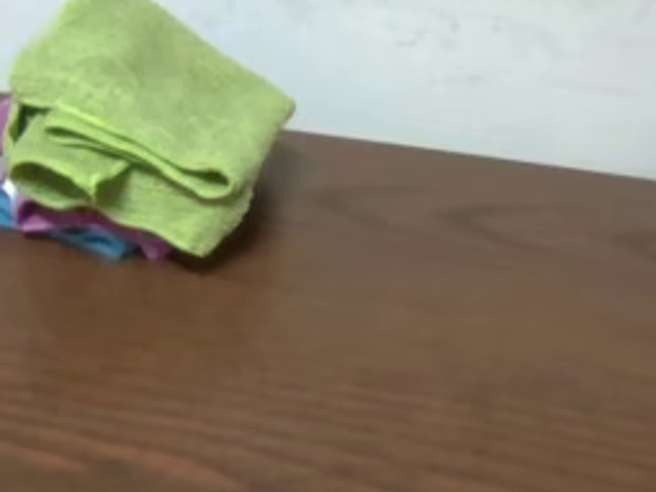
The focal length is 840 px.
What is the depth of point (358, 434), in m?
0.36
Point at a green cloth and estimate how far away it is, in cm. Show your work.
Pixel: (145, 124)
Edges: (22, 56), (249, 198)
Span in pixels = sqrt((249 - 22)^2 + (198 - 56)^2) = 268 px
Real span: about 13.1 cm
Distance from the camera = focal length * real span / span in pixels = 840 * 13.1 / 268 = 41.1 cm
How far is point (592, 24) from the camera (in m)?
0.58
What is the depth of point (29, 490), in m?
0.31
